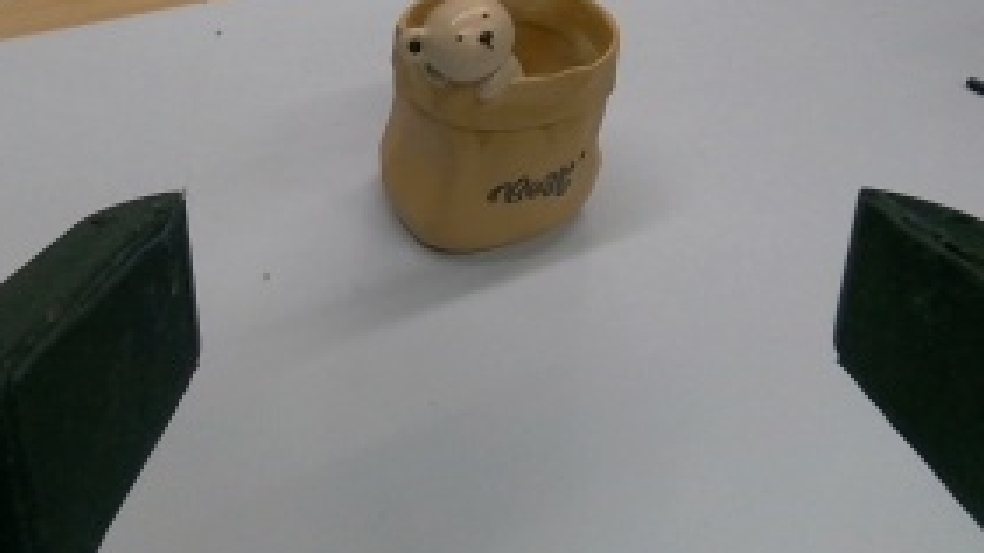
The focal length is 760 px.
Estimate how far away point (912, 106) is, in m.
0.369
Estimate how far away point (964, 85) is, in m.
0.385
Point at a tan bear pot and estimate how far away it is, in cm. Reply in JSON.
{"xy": [499, 120], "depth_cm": 24.6}
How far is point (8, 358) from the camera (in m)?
0.061
